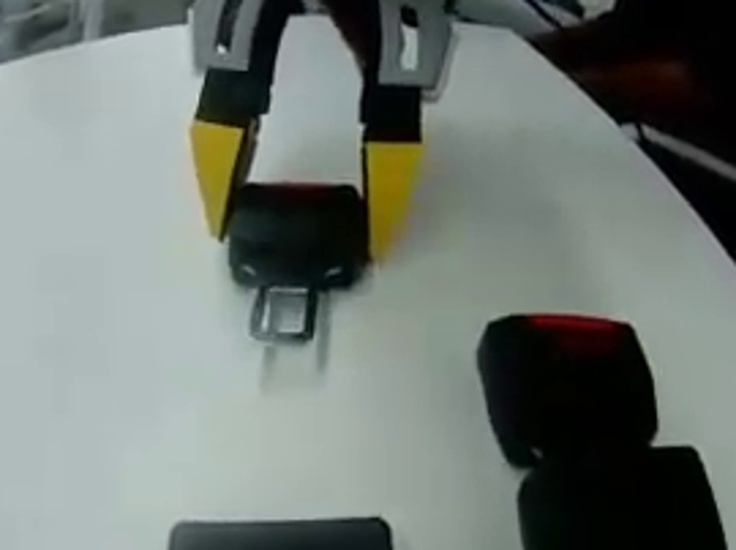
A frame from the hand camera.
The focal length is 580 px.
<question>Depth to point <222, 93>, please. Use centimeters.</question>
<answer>22.3 cm</answer>
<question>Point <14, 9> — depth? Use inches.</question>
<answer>76.0 in</answer>
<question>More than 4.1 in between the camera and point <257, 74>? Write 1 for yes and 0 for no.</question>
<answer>1</answer>
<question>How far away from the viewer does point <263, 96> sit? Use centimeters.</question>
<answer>22.8 cm</answer>
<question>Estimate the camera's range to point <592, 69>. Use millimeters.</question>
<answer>753 mm</answer>
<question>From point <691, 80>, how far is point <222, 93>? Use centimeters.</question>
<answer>66.4 cm</answer>
